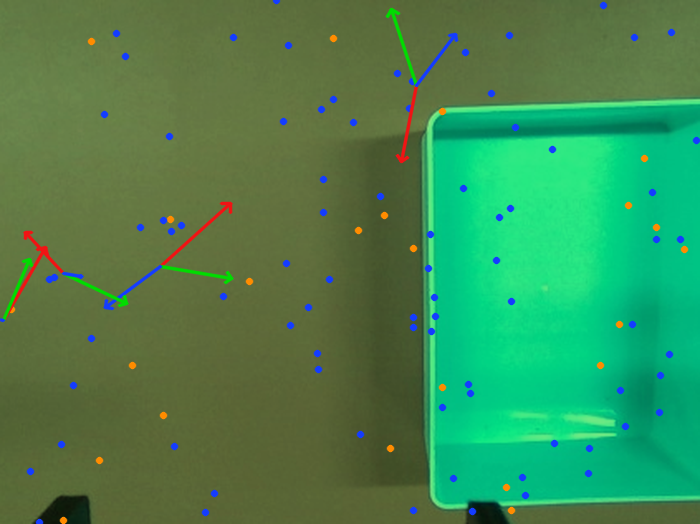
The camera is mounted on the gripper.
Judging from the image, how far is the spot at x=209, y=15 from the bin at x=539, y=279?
37.5 cm.

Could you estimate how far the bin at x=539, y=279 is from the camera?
59.4 cm.

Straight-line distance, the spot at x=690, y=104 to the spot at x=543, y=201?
14.4 cm.

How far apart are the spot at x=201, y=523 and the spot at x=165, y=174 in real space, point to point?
34.4 cm.

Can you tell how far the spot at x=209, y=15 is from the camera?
55.2 cm.

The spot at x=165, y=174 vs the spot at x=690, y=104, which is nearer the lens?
The spot at x=690, y=104.

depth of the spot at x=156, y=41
55.4 cm.

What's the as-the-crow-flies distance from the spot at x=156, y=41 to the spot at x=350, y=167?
20.1 cm.

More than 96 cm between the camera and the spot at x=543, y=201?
Nope.

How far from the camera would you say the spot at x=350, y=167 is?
57.6 cm.

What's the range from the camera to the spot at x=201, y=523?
62.5 cm.

